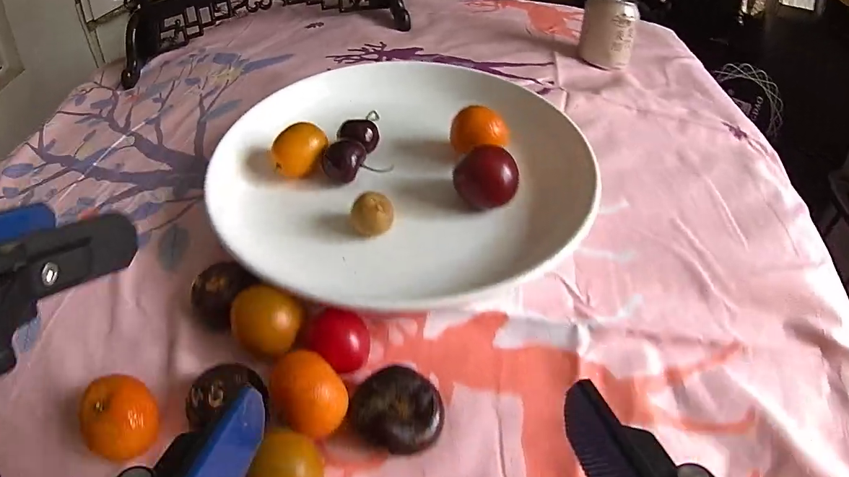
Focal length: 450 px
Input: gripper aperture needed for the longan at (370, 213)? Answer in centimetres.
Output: 3 cm.
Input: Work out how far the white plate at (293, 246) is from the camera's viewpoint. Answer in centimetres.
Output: 26 cm.
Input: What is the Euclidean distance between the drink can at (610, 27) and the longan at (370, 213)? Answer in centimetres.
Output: 37 cm.
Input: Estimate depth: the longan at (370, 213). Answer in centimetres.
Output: 24 cm.
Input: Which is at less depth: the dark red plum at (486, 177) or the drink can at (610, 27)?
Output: The dark red plum.
